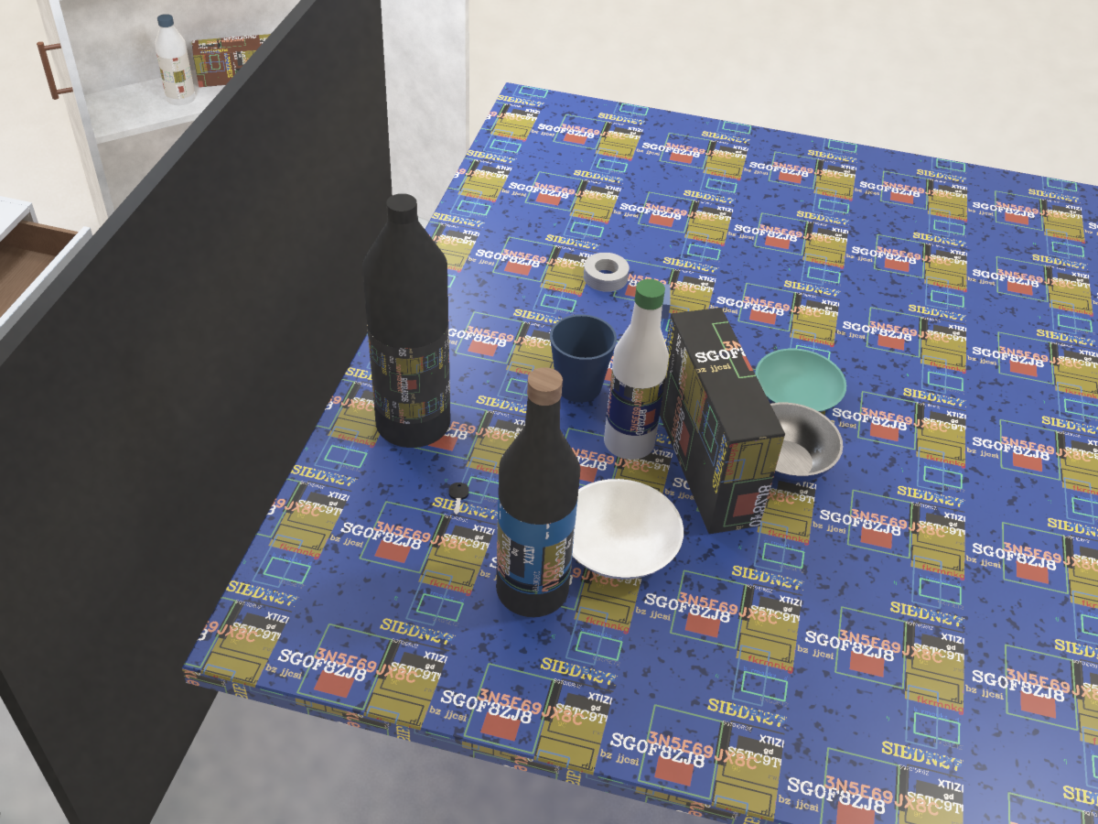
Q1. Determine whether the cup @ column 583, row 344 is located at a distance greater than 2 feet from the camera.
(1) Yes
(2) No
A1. 1

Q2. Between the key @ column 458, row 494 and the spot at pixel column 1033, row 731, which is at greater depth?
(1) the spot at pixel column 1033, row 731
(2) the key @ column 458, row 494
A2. 2

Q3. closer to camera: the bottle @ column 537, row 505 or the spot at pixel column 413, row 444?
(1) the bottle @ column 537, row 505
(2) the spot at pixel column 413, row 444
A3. 1

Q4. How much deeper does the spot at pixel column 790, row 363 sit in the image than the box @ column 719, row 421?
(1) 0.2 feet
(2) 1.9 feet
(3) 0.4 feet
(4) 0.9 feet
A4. 4

